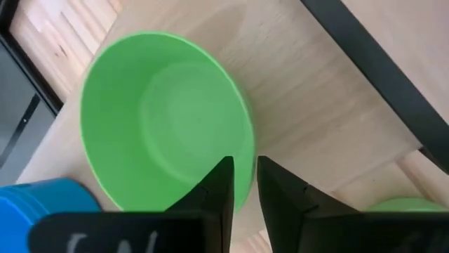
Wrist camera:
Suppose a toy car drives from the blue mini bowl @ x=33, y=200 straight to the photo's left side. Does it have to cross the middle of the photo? no
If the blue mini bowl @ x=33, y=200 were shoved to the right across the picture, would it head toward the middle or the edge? the middle
